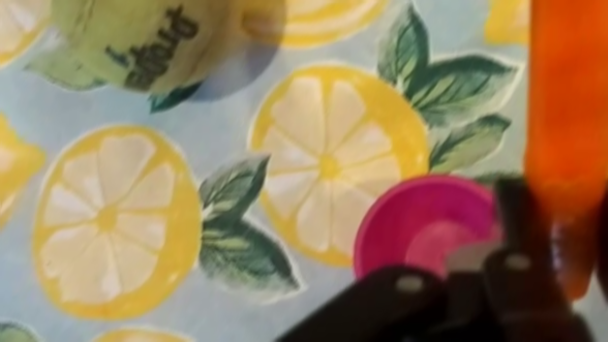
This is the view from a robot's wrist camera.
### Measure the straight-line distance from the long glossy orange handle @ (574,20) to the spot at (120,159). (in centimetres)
23.2 cm

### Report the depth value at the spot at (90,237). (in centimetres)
33.3 cm

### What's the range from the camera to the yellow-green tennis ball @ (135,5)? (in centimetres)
26.9 cm

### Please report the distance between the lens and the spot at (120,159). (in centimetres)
33.3 cm

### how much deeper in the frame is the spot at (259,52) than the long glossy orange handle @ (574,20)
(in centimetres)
18.2 cm

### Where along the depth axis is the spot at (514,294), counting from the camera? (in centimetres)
11.5 cm

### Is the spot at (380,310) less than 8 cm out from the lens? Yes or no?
No

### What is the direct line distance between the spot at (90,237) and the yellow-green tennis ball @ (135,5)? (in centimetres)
10.9 cm

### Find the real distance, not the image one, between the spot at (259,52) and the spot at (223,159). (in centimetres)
4.7 cm

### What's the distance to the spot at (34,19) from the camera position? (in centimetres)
35.2 cm

